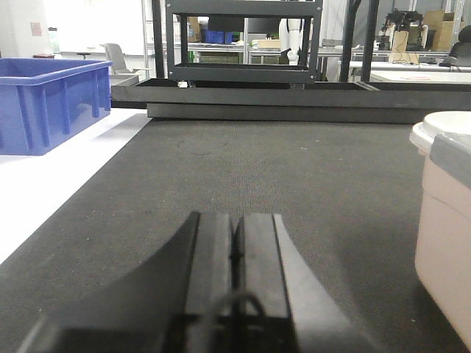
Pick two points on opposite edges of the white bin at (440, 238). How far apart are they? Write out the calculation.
True span ≈ 16.8 cm
Edges: (440, 112), (440, 307)
Apparent span = 307 - 112 = 195 px
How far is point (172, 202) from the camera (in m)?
0.517
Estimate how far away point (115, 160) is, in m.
0.731
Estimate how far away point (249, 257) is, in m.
0.088
